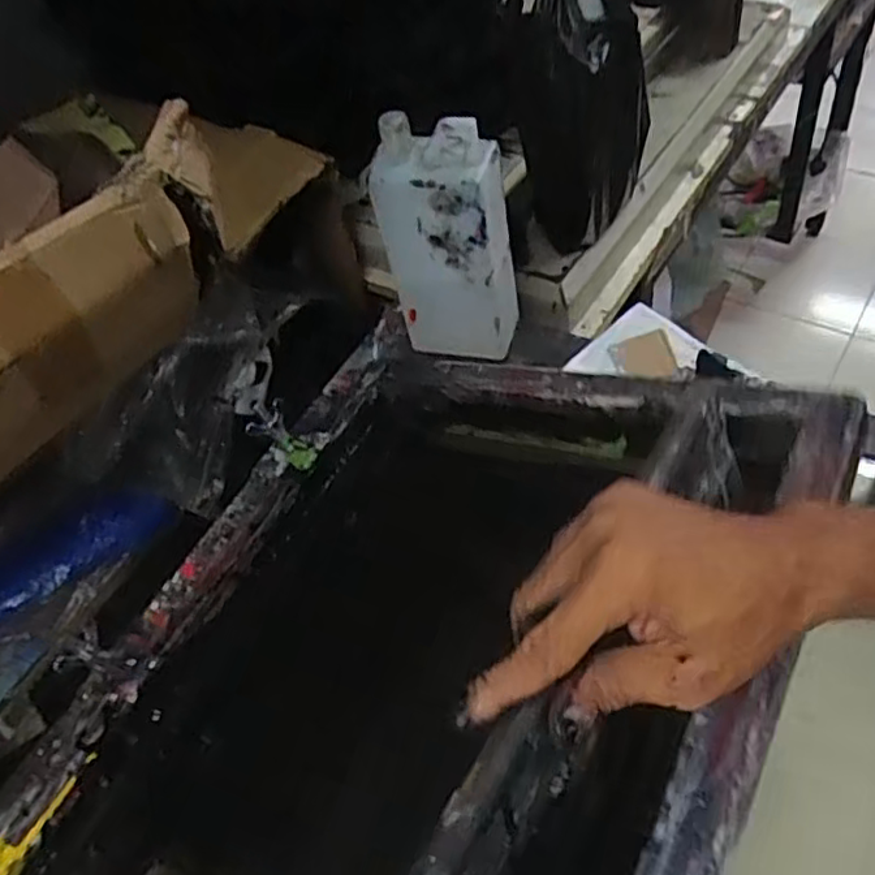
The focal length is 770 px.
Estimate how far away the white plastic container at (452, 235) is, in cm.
64.4
